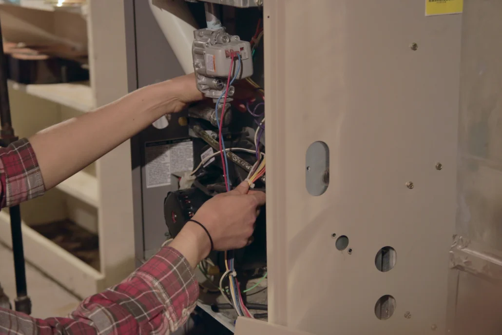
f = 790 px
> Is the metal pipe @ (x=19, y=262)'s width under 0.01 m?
No.
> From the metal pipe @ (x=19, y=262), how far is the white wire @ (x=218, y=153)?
I get 0.63 m.
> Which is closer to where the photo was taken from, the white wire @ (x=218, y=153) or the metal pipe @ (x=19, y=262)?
The white wire, I think.
